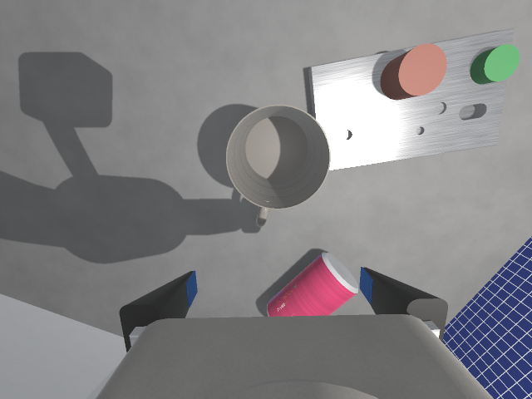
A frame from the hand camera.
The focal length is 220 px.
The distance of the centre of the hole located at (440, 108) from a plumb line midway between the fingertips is 217 mm.
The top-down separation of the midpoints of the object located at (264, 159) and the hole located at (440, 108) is 189 mm.
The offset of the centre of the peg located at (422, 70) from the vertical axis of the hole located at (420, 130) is 63 mm.
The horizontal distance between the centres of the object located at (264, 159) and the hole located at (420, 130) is 168 mm.
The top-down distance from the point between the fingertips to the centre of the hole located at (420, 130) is 190 mm.
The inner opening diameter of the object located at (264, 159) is 89 mm.
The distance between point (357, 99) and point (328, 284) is 222 mm.
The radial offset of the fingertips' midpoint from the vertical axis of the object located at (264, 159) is 68 mm.
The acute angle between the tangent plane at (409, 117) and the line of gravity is 90 deg.
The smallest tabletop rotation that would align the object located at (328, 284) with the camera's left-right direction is 49 deg.
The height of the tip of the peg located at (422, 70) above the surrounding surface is 38 mm.
